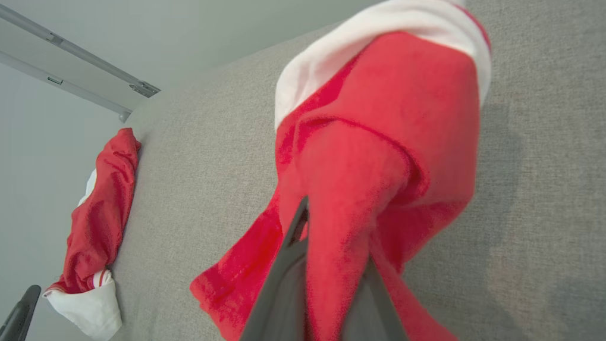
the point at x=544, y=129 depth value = 15 centimeters
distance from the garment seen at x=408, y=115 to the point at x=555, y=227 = 12 centimeters
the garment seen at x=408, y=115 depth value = 8 centimeters
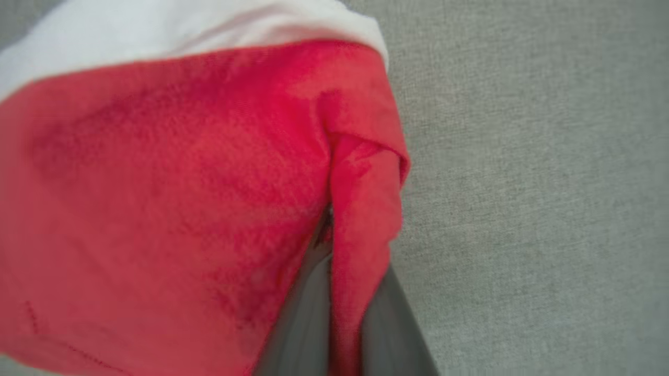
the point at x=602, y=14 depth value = 11 centimeters
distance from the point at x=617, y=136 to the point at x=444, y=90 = 9 centimeters
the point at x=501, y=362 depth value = 13 centimeters
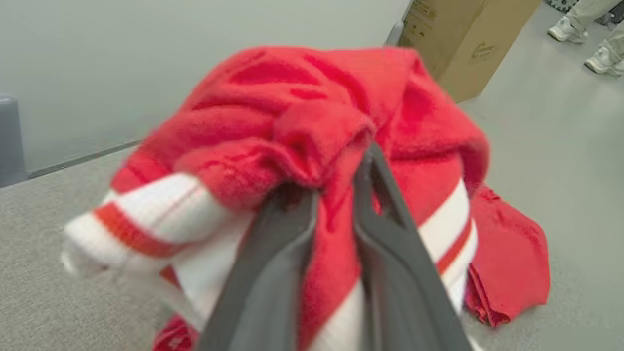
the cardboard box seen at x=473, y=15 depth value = 113 centimeters
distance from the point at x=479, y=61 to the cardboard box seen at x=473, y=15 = 24 centimeters
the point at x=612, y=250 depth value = 124 centimeters
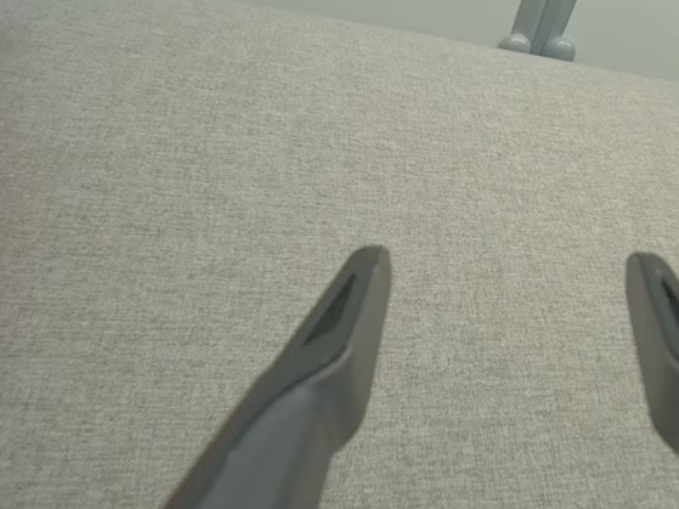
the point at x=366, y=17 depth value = 63 centimeters
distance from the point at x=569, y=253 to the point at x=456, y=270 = 5 centimeters
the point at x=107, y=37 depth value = 30 centimeters
